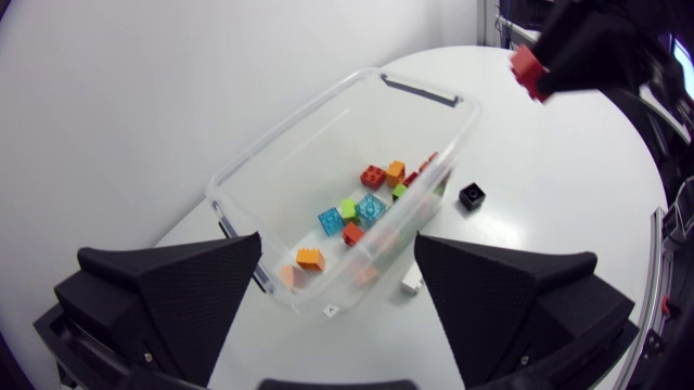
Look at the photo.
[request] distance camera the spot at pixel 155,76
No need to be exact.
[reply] 33 cm
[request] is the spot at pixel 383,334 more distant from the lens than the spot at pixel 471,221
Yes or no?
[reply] no
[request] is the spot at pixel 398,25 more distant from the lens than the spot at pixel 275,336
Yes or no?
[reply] yes
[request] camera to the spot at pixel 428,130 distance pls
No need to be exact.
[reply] 32 cm
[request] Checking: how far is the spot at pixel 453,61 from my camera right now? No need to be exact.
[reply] 66 cm
